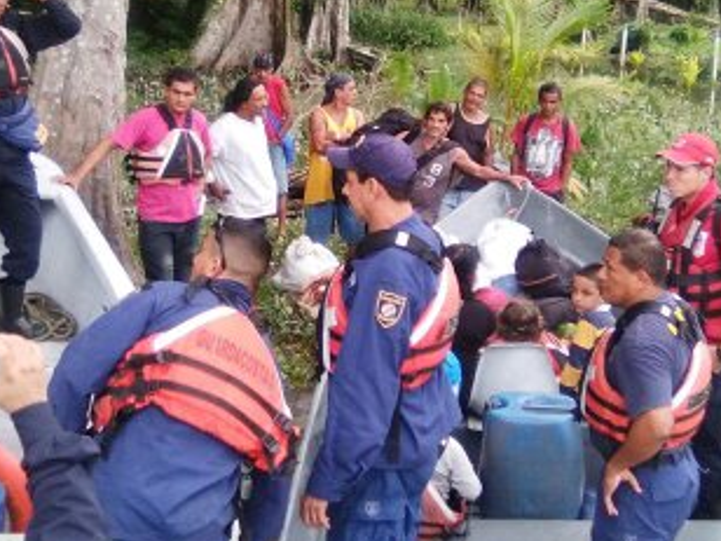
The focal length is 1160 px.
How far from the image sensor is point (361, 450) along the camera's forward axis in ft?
9.53

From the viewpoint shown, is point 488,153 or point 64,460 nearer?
point 64,460

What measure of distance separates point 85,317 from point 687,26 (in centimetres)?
2566

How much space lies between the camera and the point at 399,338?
2.92 m

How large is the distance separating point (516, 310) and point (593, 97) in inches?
273

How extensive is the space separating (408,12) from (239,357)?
28.3 meters

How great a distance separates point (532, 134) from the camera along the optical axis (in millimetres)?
8162

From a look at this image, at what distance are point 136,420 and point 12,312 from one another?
2.75m

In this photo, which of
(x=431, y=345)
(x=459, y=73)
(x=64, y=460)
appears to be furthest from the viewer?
(x=459, y=73)

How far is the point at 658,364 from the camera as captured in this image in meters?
3.30

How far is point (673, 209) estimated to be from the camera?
455 cm

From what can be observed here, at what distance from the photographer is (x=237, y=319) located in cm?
247

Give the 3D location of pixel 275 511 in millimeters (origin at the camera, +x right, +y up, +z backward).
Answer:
(-192, -538, -2677)

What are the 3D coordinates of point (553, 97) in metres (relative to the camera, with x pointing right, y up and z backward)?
(1.33, 1.19, -7.92)

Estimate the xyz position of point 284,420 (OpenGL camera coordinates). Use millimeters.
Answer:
(-163, -318, -2535)

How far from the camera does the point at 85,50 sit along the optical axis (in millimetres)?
6403

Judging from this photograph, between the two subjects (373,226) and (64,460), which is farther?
(373,226)

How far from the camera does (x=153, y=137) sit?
5.72 metres

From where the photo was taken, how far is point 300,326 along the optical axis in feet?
25.1

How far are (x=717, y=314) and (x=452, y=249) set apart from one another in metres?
1.48

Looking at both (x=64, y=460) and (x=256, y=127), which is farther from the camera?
(x=256, y=127)

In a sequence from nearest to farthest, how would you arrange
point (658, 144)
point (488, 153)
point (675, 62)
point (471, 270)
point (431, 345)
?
point (431, 345)
point (471, 270)
point (488, 153)
point (658, 144)
point (675, 62)

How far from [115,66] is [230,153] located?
0.86 m
